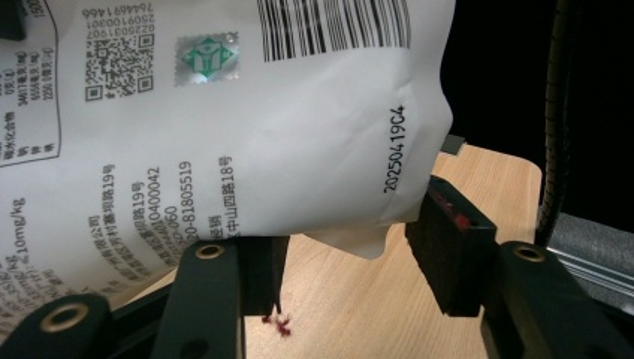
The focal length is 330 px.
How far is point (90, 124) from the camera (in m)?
0.063
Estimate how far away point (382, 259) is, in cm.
24.0
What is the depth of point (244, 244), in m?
0.067
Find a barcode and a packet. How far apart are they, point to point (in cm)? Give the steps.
Barcode: at (308, 26), depth ≈ 6.6 cm
Packet: at (217, 120), depth ≈ 6.4 cm
Difference across the image ≈ 2.7 cm
Depth difference = 6.6 - 6.4 = 0.2 cm
Distance = √(difference across the image² + depth difference²) = √(2.7² + 0.2²) = 2.7 cm
